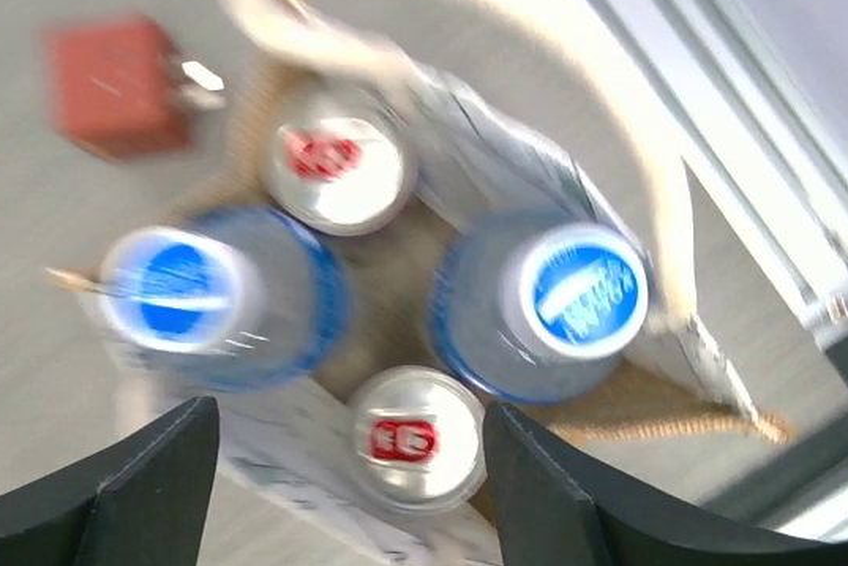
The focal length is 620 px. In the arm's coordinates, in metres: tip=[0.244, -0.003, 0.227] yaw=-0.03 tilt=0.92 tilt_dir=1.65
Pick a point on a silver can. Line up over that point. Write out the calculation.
Silver can: at (416, 437)
Going straight down, the gripper lands at: (381, 400)
Gap right in the image ≈ 0.012 m
Gap up in the image ≈ -0.013 m
Image right, in the arm's axes = (cos(yaw), sin(yaw)) = (cos(-0.03), sin(-0.03)) = (1.000, -0.030)
Image up, in the arm's axes = (-sin(yaw), cos(yaw)) = (0.030, 1.000)
Move = gap right * image right + gap up * image up = 0.012 * (1.000, -0.030) + (-0.013) * (0.030, 1.000) = (0.012, -0.013) m
Target = tip + move = (0.244, -0.003) + (0.012, -0.013) = (0.256, -0.016) m
Length of the move = sqrt(0.012^2 + (-0.013)^2) = 0.018 m
Already lined up (within 0.02 m)? 0.018 < 0.02, so yes
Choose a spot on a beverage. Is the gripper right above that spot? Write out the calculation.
Beverage: at (539, 304)
Going straight down, the gripper lands at: (381, 400)
Gap right in the image ≈ 0.045 m
Gap up in the image ≈ 0.027 m
Image right, in the arm's axes = (cos(yaw), sin(yaw)) = (cos(-0.03), sin(-0.03)) = (1.000, -0.030)
Image up, in the arm's axes = (-sin(yaw), cos(yaw)) = (0.030, 1.000)
Move = gap right * image right + gap up * image up = 0.045 * (1.000, -0.030) + 0.027 * (0.030, 1.000) = (0.046, 0.026) m
Target = tip + move = (0.244, -0.003) + (0.046, 0.026) = (0.290, 0.023) m
Length of the move = sqrt(0.046^2 + 0.026^2) = 0.053 m
Lined up (within 0.02 m)? 0.053 >= 0.02, so no
